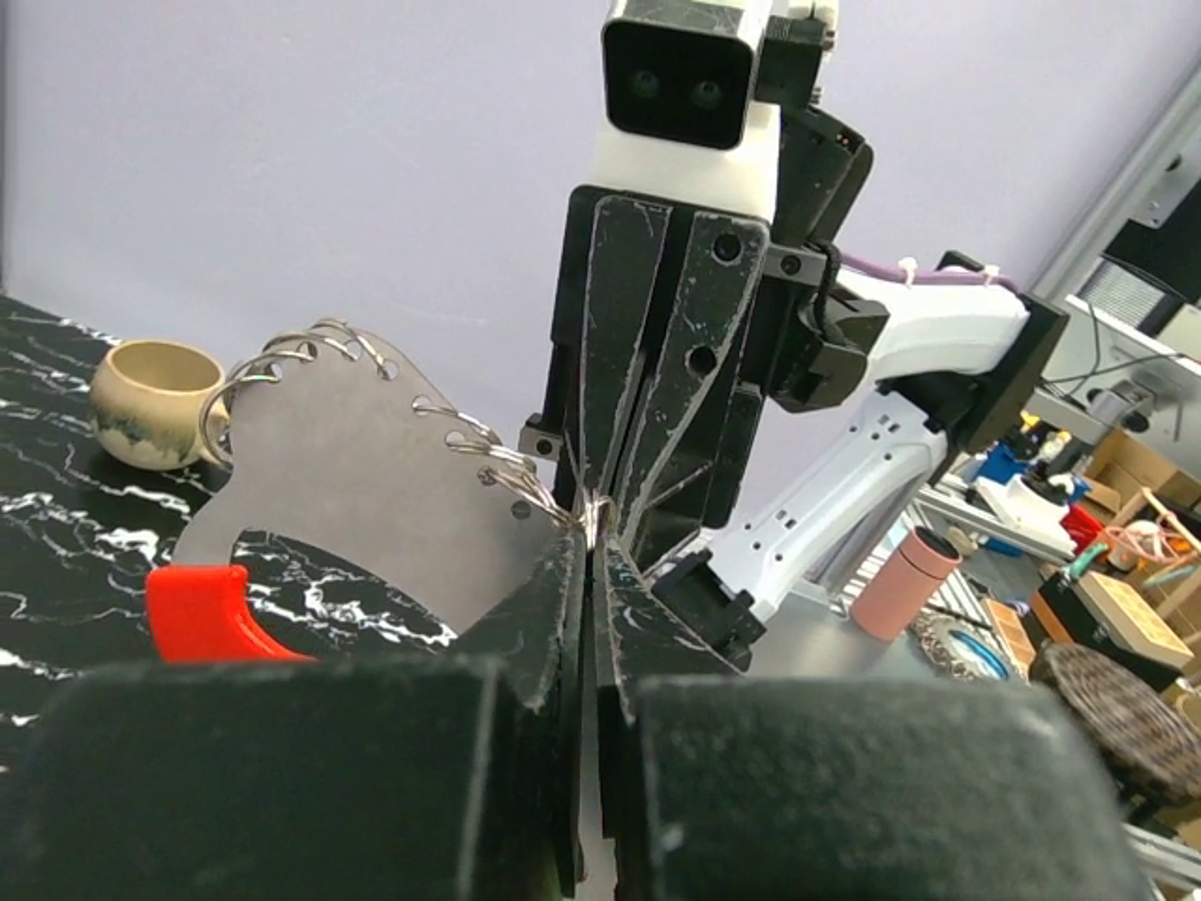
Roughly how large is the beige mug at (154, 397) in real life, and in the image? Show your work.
Physical size ≈ 11.2 cm
Endpoints: (144, 469), (162, 342)
Size in pixels = √((162 - 144)² + (469 - 342)²) = 128 px
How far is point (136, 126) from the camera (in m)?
0.706
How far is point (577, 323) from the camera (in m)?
0.227
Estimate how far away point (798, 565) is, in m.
0.542
